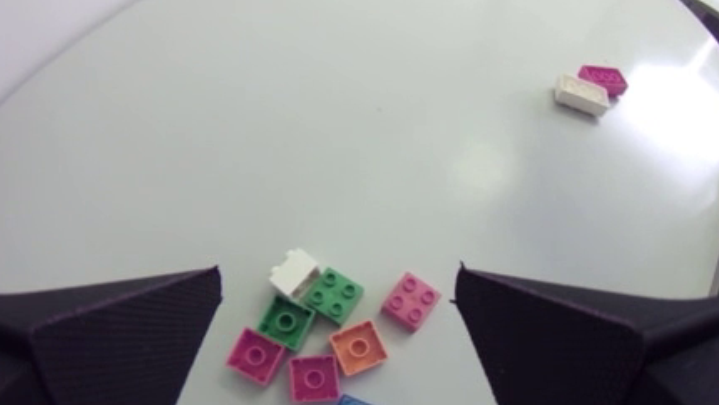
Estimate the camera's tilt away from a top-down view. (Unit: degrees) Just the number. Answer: 28
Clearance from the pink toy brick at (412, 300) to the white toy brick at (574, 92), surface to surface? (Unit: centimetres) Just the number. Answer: 26
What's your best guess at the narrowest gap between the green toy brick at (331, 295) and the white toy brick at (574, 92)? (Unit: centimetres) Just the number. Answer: 29
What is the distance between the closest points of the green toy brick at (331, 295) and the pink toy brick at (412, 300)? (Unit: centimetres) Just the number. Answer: 2
